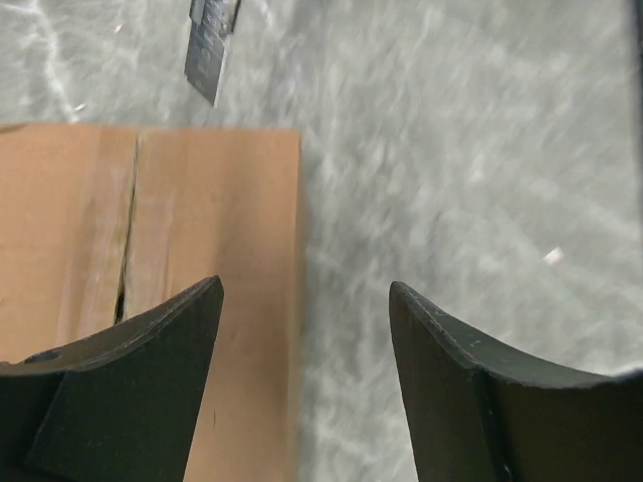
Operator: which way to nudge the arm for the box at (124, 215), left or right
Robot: Left
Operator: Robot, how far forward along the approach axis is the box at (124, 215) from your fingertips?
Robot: 4.6 centimeters
